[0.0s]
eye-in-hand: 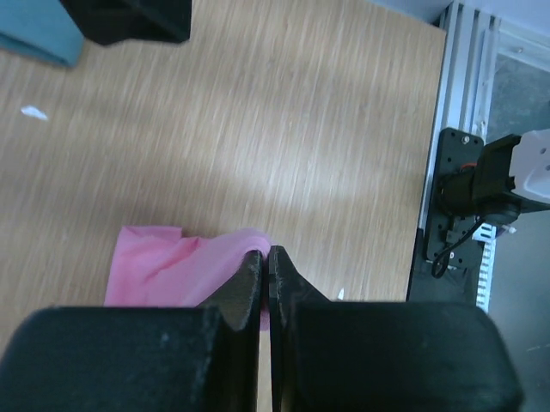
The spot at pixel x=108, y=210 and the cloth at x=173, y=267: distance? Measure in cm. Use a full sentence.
In the real scene, the spot at pixel x=108, y=210 and the cloth at x=173, y=267 are separated by 10.3 cm, point to point.

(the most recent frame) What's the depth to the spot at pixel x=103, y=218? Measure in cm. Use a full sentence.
The distance between the camera and the spot at pixel x=103, y=218 comes out to 39.3 cm.

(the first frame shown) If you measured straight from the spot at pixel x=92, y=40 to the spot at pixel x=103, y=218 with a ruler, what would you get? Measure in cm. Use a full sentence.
The 3D distance between the spot at pixel x=92, y=40 and the spot at pixel x=103, y=218 comes to 25.6 cm.

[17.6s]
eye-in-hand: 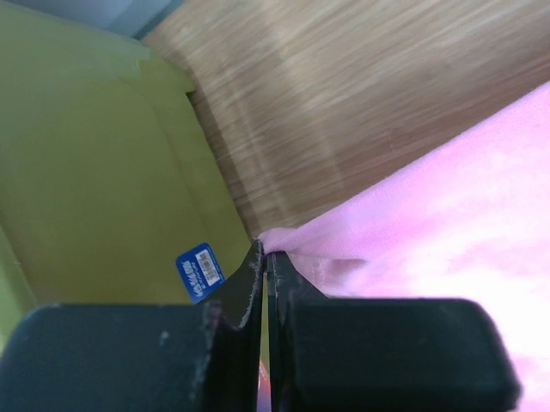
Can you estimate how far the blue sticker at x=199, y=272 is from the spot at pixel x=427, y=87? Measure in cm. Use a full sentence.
The spot at pixel x=427, y=87 and the blue sticker at x=199, y=272 are 16.0 cm apart.

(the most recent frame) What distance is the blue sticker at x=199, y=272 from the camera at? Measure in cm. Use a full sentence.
In camera coordinates, the blue sticker at x=199, y=272 has a depth of 17.8 cm.

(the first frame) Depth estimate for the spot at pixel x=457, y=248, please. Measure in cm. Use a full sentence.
The estimated depth of the spot at pixel x=457, y=248 from the camera is 47.4 cm.

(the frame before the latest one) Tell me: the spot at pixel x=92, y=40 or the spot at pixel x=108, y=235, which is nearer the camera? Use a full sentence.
Between the spot at pixel x=92, y=40 and the spot at pixel x=108, y=235, the one more in the foreground is the spot at pixel x=92, y=40.

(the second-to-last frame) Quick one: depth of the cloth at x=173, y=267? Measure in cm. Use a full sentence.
Relative to the camera, the cloth at x=173, y=267 sits at a depth of 38.5 cm.

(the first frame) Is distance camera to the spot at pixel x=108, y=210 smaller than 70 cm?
Yes

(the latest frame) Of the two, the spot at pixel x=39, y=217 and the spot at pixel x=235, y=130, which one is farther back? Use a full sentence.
Comparing the spot at pixel x=39, y=217 with the spot at pixel x=235, y=130, the object at greater depth is the spot at pixel x=235, y=130.

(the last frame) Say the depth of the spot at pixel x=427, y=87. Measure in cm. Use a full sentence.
In camera coordinates, the spot at pixel x=427, y=87 has a depth of 18.6 cm.

